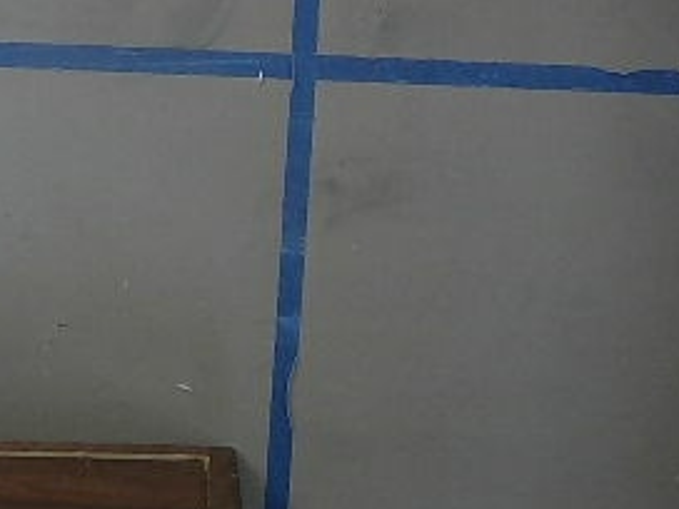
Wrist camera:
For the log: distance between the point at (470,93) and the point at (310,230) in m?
0.083 m.
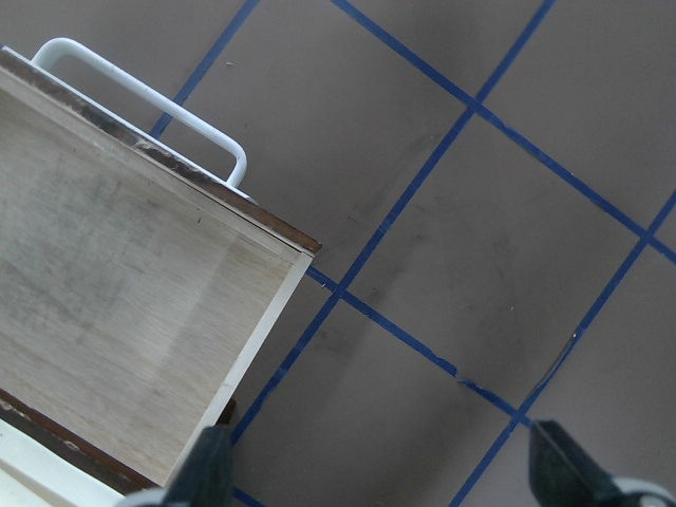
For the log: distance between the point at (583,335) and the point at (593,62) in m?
0.286 m.
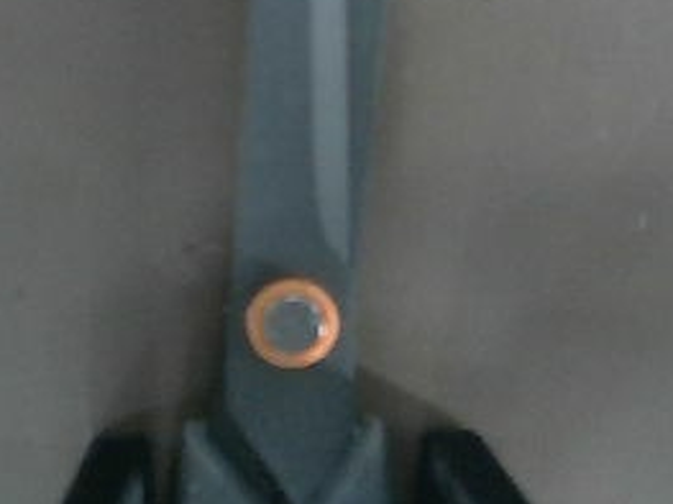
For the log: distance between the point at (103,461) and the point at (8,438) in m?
0.014 m.
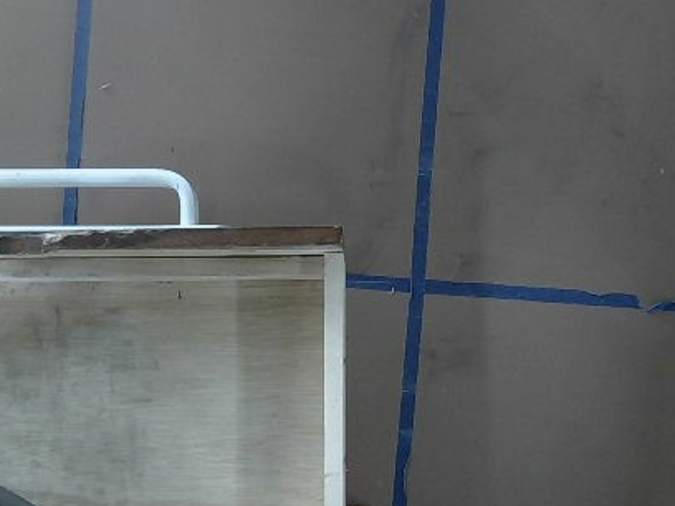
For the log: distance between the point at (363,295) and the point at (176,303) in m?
0.149 m.
